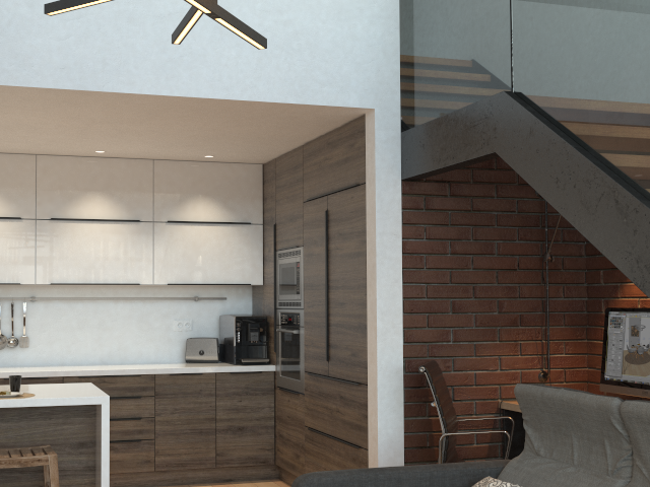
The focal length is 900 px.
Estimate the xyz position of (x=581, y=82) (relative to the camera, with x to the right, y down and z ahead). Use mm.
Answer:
(1022, -643, 3723)

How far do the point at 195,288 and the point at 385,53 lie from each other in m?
2.78

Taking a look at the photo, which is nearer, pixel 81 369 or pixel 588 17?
pixel 588 17

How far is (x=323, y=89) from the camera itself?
4.98 metres

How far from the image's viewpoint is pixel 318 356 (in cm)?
584

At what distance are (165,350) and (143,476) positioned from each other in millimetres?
1055

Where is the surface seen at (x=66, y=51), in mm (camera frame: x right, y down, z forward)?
(-1306, -974, 4486)

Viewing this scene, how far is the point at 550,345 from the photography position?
5.41 meters

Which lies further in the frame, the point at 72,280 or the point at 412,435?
the point at 72,280

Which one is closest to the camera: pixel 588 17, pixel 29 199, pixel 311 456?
pixel 588 17

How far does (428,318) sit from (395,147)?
3.21ft

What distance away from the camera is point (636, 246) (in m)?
3.34

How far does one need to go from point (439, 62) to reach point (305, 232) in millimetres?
1720

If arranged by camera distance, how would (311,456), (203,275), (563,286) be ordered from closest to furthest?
(563,286) → (311,456) → (203,275)

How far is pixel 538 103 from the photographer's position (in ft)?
13.1

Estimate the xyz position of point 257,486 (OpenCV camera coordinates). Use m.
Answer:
(-0.48, 1.74, 6.39)

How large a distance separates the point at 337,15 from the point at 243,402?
2946mm

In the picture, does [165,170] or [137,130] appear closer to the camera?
[137,130]

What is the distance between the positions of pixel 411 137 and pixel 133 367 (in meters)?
2.75

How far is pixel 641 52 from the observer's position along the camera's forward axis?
11.2 feet

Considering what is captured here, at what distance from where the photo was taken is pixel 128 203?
6.62 m

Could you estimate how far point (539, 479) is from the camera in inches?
138

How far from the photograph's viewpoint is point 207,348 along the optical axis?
6.87 meters
